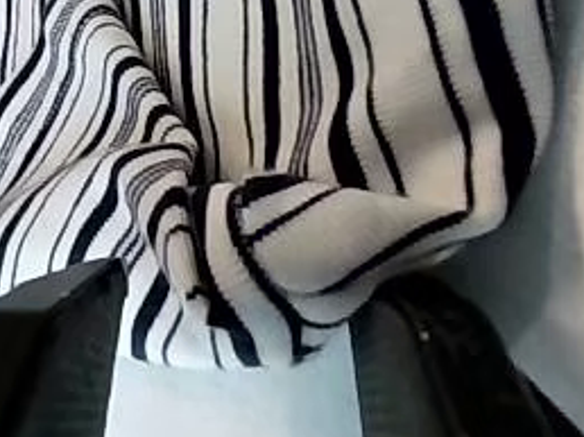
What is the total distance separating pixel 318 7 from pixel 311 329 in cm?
5.4

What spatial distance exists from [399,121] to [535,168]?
1.8 centimetres

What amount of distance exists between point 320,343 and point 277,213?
18 millimetres

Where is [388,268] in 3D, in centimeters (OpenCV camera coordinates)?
(1.1, 0.6, 8.2)

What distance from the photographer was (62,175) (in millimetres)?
141

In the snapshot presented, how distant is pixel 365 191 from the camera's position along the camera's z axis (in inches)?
3.55

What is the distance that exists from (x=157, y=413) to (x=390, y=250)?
0.07 meters

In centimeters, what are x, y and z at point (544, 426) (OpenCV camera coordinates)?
(2.3, 1.9, 6.2)

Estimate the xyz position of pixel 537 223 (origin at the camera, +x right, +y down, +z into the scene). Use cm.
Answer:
(3.1, 0.1, 8.8)

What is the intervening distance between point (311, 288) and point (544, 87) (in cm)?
3.9

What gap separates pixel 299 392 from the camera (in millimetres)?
110

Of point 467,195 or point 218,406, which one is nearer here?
point 467,195

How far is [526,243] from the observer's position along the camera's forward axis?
8.9cm

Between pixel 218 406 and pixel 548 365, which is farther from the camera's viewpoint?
pixel 218 406

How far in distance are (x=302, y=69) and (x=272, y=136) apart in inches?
0.47

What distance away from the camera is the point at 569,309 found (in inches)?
3.36

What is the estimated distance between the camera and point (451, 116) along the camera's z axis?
8.9 cm

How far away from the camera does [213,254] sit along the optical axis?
0.09m

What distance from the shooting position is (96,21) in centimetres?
15.4

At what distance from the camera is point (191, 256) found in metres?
0.09
